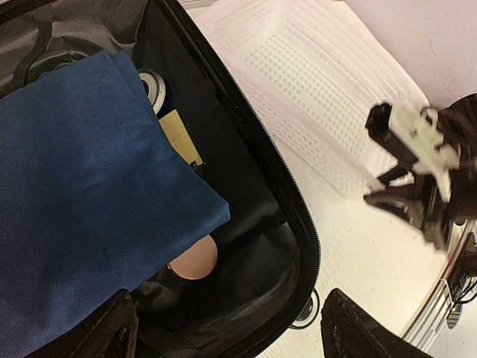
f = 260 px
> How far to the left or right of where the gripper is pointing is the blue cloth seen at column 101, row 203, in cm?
left 9.7 cm
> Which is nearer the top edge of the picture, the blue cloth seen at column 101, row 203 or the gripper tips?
the blue cloth seen at column 101, row 203
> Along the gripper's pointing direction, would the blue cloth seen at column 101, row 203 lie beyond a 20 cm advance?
no
